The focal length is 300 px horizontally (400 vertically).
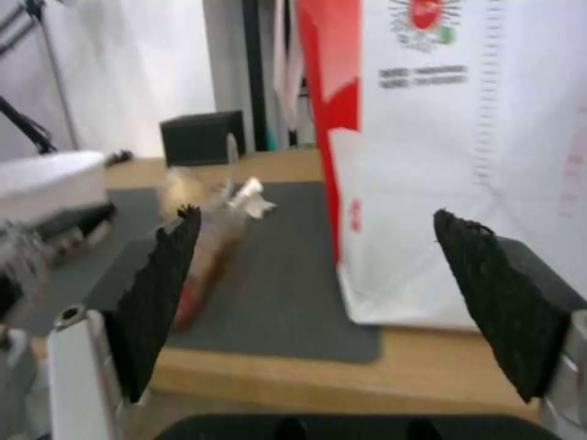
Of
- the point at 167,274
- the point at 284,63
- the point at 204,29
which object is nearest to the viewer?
the point at 167,274

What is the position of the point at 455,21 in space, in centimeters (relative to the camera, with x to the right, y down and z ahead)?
(10.9, -10.0, 19.8)

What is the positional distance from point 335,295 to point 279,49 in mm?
201

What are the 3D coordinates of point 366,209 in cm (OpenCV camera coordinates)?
(6.0, -0.6, 24.7)

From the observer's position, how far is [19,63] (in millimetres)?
957

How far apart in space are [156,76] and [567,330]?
3.431 feet

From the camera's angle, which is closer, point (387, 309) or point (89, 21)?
point (387, 309)

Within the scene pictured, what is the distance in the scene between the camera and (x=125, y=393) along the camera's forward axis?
7.9cm

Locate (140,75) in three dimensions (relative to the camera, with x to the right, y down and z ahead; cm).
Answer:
(-48.1, -34.3, 93.2)

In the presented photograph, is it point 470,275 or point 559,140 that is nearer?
point 470,275

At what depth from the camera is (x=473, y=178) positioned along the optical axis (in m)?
0.215

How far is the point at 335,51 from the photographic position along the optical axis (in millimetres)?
242

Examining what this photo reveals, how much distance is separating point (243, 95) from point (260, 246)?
0.790m

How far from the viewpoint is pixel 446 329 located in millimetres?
253

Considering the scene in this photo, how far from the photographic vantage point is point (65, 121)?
1.006m

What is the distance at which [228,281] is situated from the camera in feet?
1.150

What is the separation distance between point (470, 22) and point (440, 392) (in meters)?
0.197

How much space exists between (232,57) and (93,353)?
3.451 feet

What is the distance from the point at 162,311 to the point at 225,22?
1.011 m

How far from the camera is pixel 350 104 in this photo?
23.8 centimetres

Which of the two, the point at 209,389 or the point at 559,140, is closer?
the point at 559,140

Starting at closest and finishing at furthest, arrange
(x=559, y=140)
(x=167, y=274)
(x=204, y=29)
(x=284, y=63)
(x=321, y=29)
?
(x=167, y=274) → (x=559, y=140) → (x=321, y=29) → (x=284, y=63) → (x=204, y=29)

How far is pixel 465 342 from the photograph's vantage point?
0.250m
